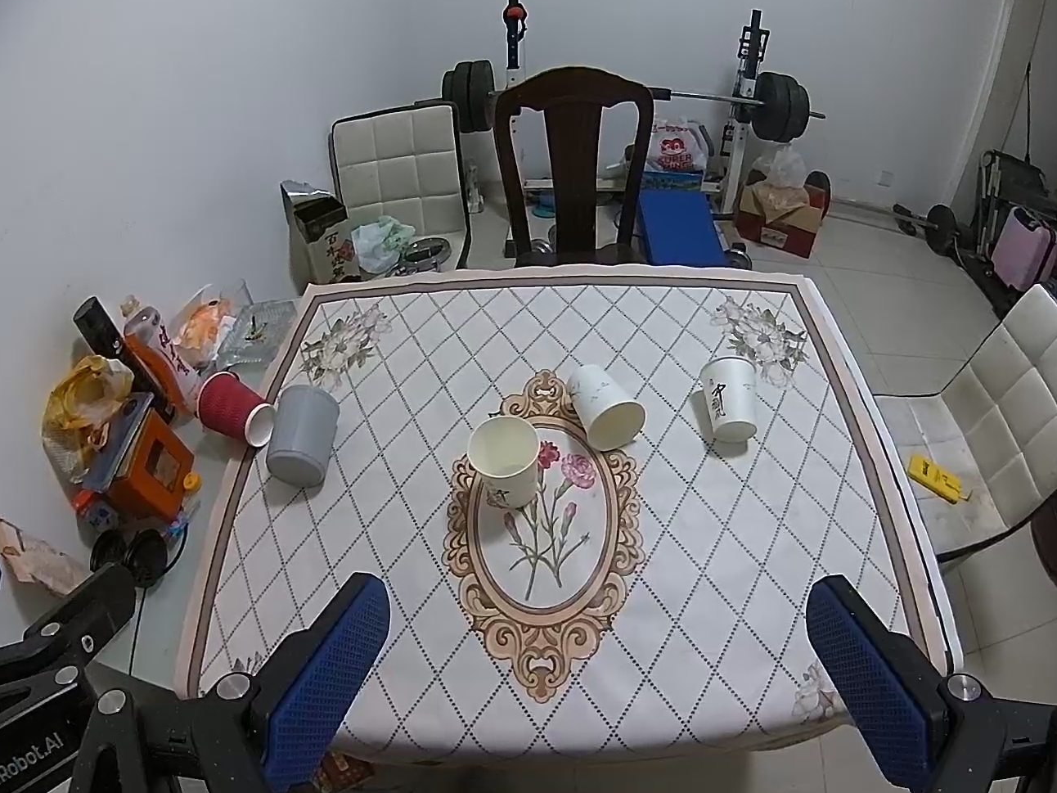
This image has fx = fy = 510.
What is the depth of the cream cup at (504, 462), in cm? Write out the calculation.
Real span ≈ 7.0 cm
Endpoints: (468, 461), (537, 463)
Apparent span = √((537 - 468)² + (463 - 461)²) = 69 px
Depth = focal length · real span / apparent span = 510 · 7.0 / 69 = 51.7 cm
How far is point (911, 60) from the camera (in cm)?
165.6
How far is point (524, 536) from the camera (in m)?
0.530
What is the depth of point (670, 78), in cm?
189.0
